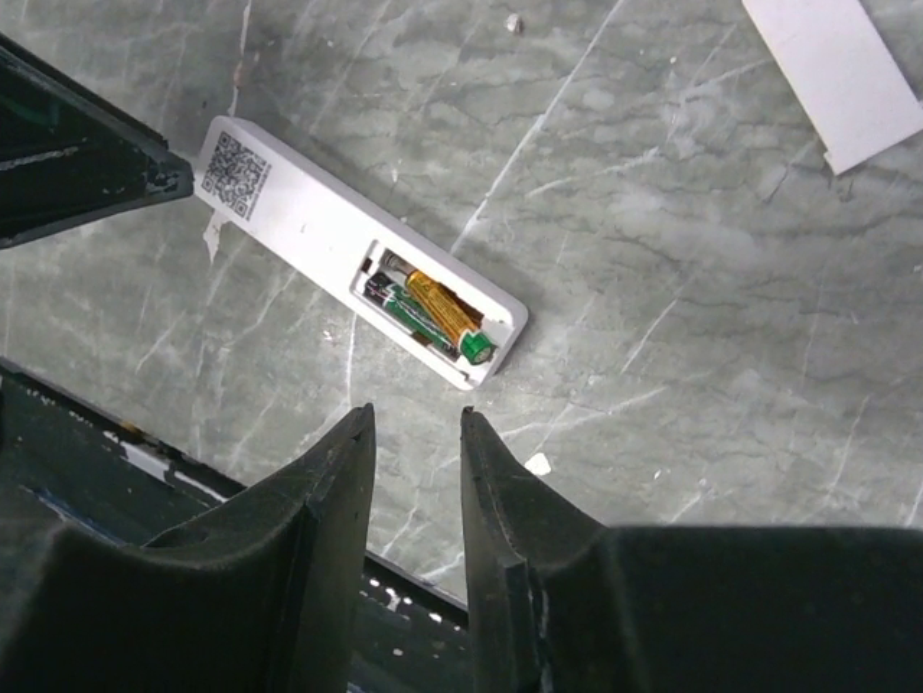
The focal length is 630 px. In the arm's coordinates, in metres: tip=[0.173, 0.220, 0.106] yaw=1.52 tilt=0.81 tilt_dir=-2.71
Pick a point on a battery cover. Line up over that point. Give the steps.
Battery cover: at (841, 80)
Going straight down, the gripper lands at: (538, 353)
Gap right in the image ≈ 0.089 m
Gap up in the image ≈ 0.088 m
Image right, in the arm's axes = (cos(yaw), sin(yaw)) = (cos(1.52), sin(1.52)) = (0.051, 0.999)
Image up, in the arm's axes = (-sin(yaw), cos(yaw)) = (-0.999, 0.051)
Move = gap right * image right + gap up * image up = 0.089 * (0.051, 0.999) + 0.088 * (-0.999, 0.051) = (-0.083, 0.093) m
Goal = tip + move = (0.173, 0.220) + (-0.083, 0.093) = (0.090, 0.313) m
Length of the move = sqrt((-0.083)^2 + 0.093^2) = 0.125 m
Lined up already (within 0.02 m)? 0.125 >= 0.02, so no
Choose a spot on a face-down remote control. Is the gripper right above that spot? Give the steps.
Face-down remote control: at (315, 224)
Going straight down, the gripper lands at: (538, 353)
Gap right in the image ≈ -0.082 m
Gap up in the image ≈ 0.048 m
Image right, in the arm's axes = (cos(yaw), sin(yaw)) = (cos(1.52), sin(1.52)) = (0.051, 0.999)
Image up, in the arm's axes = (-sin(yaw), cos(yaw)) = (-0.999, 0.051)
Move = gap right * image right + gap up * image up = -0.082 * (0.051, 0.999) + 0.048 * (-0.999, 0.051) = (-0.052, -0.079) m
Goal = tip + move = (0.173, 0.220) + (-0.052, -0.079) = (0.121, 0.141) m
Length of the move = sqrt((-0.052)^2 + (-0.079)^2) = 0.095 m
Lined up (within 0.02 m)? 0.095 >= 0.02, so no
